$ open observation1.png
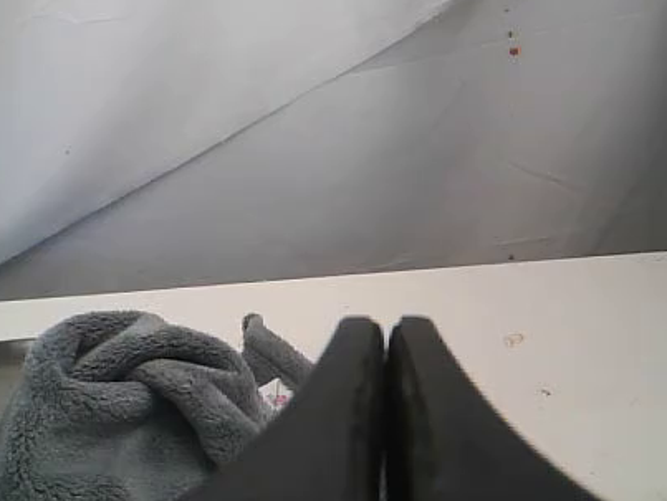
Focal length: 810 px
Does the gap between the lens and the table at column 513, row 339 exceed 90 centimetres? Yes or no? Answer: No
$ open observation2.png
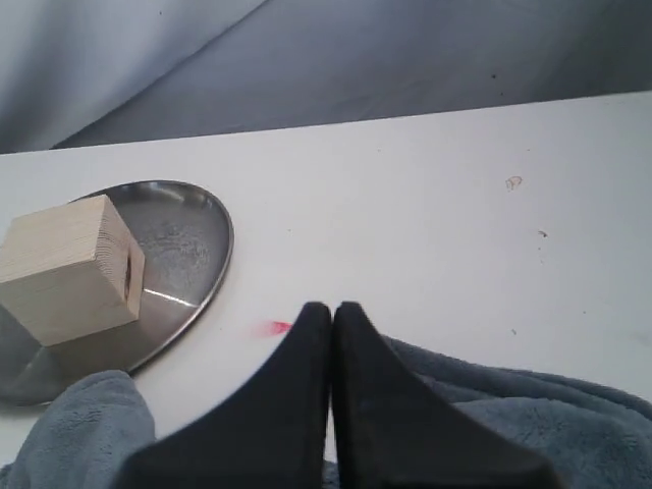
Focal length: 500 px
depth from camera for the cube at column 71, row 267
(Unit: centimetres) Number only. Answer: 37.7
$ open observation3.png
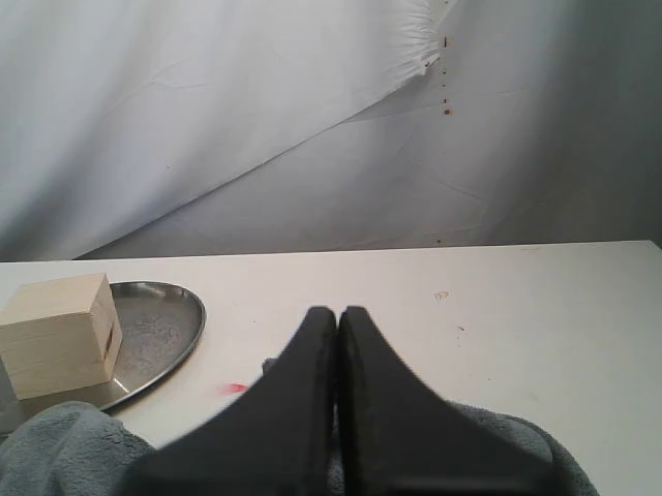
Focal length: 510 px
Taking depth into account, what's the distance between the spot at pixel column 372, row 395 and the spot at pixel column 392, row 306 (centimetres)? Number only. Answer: 49.7
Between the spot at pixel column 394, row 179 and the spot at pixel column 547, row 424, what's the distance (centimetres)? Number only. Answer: 64.9
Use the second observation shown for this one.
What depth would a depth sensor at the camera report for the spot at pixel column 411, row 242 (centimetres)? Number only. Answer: 43.5
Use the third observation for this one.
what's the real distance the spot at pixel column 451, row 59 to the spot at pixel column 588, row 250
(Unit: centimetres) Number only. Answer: 42.6
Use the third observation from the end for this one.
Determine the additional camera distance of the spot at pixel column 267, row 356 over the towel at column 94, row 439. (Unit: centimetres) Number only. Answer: 20.0
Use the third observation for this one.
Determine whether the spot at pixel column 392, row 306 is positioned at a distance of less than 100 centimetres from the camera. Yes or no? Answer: Yes
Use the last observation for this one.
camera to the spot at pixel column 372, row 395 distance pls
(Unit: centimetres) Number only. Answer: 7.7
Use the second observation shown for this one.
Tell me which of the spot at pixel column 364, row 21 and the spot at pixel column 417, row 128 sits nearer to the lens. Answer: spot at pixel column 417, row 128
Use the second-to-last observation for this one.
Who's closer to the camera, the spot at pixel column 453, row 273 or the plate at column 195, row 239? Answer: spot at pixel column 453, row 273
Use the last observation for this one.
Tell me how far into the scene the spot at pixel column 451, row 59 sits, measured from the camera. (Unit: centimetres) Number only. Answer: 90.5
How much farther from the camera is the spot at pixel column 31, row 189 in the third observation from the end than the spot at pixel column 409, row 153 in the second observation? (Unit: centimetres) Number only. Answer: 47.6
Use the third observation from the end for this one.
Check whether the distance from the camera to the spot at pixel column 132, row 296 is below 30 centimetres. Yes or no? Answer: No
